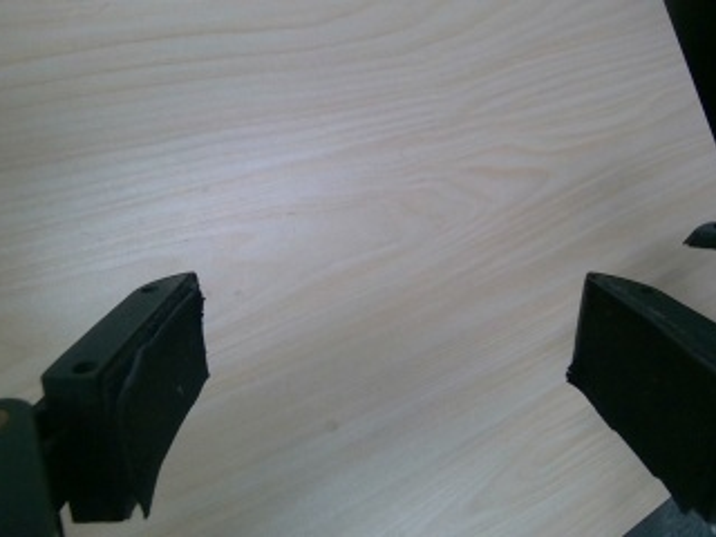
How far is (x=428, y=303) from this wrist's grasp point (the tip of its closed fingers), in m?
0.177

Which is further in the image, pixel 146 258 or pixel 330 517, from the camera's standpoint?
pixel 330 517

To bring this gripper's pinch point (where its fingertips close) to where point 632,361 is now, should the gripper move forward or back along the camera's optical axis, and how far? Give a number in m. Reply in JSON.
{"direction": "back", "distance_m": 0.030}

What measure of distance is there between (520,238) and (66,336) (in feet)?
0.866

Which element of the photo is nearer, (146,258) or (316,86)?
(146,258)

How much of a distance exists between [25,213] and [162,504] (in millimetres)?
146

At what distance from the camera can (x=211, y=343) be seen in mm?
236

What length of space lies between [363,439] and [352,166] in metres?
0.151

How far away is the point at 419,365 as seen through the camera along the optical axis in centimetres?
28.0

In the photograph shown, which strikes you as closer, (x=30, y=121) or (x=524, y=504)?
(x=30, y=121)

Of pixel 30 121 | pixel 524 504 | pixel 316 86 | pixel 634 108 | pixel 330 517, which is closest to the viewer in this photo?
pixel 30 121

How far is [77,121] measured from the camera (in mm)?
223

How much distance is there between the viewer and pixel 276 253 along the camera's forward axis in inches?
10.02

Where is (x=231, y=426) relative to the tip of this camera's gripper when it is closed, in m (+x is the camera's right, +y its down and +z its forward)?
(-0.067, 0.070, 0.122)

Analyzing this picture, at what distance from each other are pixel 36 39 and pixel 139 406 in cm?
23.0

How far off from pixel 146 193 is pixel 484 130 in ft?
0.692

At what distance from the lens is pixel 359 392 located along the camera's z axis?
263 mm

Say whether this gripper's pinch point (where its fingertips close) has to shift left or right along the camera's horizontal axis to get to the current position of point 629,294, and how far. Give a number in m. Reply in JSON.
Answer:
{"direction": "right", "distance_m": 0.043}

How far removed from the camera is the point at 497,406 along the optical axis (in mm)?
297

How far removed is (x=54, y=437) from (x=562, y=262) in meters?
0.323

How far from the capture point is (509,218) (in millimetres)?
318

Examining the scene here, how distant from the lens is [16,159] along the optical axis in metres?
0.211

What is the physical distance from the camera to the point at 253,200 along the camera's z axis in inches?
9.96

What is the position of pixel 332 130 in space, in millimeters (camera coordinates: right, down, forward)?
(-15, -78, 276)

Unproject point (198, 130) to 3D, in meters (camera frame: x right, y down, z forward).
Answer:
(-0.082, -0.071, 0.246)

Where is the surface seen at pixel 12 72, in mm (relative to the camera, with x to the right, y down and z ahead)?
(-158, -90, 214)

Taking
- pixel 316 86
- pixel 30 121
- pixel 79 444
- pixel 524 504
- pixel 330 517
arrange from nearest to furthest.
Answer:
pixel 79 444 < pixel 30 121 < pixel 330 517 < pixel 316 86 < pixel 524 504
